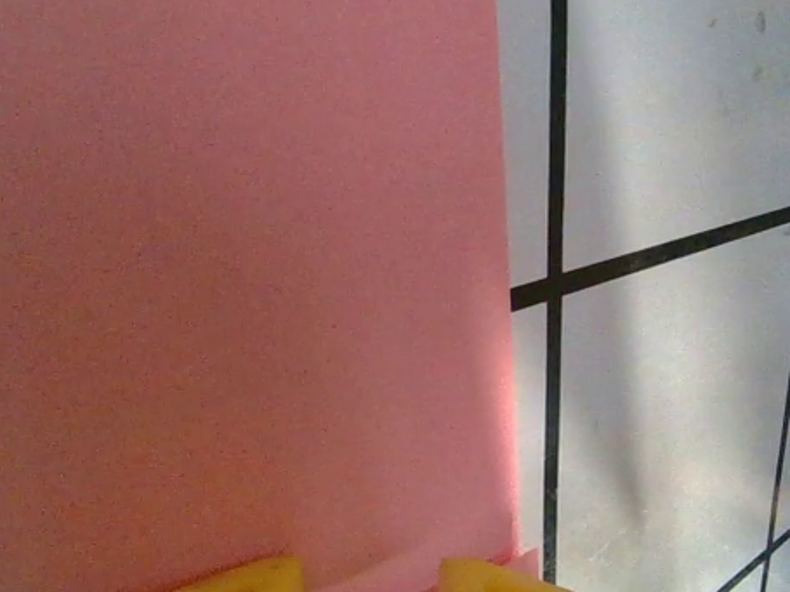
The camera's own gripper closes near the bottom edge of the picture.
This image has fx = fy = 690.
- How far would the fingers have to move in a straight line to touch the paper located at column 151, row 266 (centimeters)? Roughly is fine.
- 5 cm
